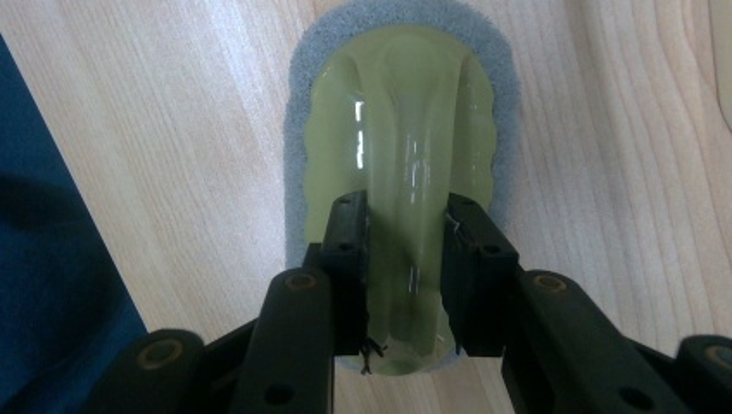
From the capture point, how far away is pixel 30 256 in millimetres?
187

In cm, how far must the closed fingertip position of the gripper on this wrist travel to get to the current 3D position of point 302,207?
5.2

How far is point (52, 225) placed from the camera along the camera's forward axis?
195mm

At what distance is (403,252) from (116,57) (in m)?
0.133

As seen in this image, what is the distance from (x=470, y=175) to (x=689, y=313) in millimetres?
128

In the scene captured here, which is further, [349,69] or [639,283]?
[639,283]

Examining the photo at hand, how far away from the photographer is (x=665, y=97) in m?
0.140

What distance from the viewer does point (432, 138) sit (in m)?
0.092

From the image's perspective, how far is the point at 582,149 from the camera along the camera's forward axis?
145 mm

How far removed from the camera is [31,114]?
0.175 m

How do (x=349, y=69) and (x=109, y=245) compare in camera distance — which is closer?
(x=349, y=69)

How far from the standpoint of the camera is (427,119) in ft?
0.300

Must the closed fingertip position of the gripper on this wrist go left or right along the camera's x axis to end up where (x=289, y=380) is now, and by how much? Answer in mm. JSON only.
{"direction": "left", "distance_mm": 19}

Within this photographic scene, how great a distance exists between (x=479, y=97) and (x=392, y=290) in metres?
0.061

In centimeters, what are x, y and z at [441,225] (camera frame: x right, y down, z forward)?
(1.9, 0.5, 9.4)

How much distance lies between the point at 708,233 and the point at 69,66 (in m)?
0.261

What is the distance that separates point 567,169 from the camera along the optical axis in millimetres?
147

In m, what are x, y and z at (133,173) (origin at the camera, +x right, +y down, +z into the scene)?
(-0.094, -0.014, 0.151)

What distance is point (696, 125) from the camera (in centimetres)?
14.2

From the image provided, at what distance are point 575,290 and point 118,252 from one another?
0.560ft

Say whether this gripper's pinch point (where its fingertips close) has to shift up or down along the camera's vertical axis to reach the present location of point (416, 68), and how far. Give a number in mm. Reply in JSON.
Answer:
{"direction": "up", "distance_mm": 40}

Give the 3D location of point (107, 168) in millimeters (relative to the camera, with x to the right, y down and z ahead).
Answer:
(-104, -16, 151)

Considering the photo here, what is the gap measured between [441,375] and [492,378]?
24mm

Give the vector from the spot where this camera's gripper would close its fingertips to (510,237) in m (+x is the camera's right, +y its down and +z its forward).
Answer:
(0.051, 0.006, 0.042)

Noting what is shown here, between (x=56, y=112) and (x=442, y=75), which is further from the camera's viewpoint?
(x=56, y=112)
